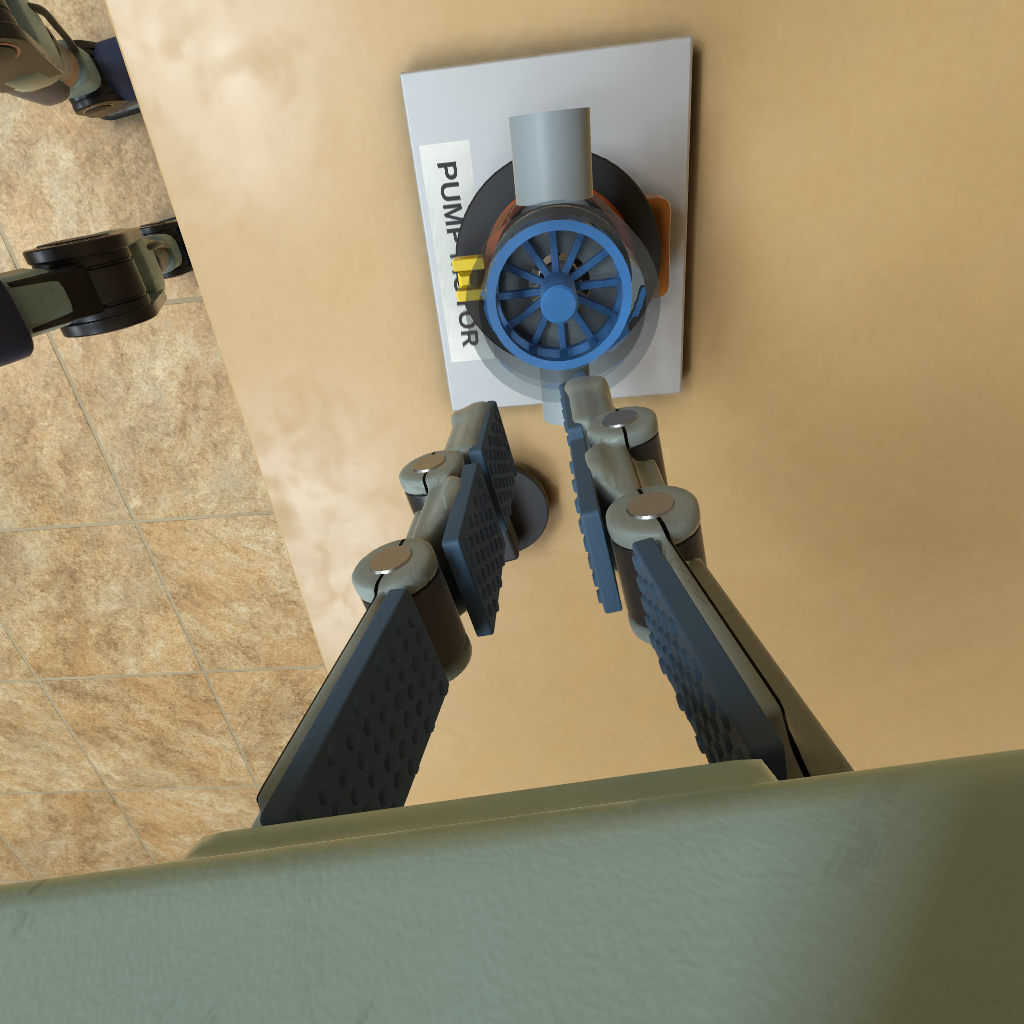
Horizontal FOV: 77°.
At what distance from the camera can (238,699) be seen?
5.592 ft

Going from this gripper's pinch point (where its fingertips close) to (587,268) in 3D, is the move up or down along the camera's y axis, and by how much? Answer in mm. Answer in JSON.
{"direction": "up", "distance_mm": 70}

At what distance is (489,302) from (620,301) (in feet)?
0.155

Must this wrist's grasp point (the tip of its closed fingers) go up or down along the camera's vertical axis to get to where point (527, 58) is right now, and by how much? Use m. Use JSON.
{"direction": "up", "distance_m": 0.171}

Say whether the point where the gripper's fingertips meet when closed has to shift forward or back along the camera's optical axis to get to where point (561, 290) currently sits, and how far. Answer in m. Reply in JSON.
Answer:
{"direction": "forward", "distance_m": 0.032}

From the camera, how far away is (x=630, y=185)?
0.812 ft

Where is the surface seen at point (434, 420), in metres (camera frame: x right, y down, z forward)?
(-0.043, -0.051, 0.356)

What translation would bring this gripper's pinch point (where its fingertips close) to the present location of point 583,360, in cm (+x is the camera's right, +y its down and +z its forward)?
(1.8, -3.9, 5.2)

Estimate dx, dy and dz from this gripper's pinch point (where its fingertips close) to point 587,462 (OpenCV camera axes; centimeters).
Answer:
(0.9, 0.4, -3.7)

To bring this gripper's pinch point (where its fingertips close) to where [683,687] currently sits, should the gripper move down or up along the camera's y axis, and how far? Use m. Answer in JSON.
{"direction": "down", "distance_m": 0.039}

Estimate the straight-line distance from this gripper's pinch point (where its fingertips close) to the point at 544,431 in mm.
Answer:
190

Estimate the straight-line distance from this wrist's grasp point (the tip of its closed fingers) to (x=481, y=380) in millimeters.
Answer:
171

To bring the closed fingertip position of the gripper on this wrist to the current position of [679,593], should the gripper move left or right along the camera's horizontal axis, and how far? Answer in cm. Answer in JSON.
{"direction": "right", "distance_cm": 1.7}

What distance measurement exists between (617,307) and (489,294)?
47 mm

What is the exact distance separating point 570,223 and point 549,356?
0.160ft

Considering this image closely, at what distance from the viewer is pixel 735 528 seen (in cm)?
38.3

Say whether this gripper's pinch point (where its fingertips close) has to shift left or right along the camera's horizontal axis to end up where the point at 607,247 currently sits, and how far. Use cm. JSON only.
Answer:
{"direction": "right", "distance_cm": 2.4}

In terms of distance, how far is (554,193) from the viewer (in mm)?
190

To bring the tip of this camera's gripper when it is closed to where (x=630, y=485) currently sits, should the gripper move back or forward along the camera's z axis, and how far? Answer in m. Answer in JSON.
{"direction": "back", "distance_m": 0.047}

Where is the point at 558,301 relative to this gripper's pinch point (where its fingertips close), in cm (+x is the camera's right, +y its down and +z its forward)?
(0.8, -5.3, 3.4)
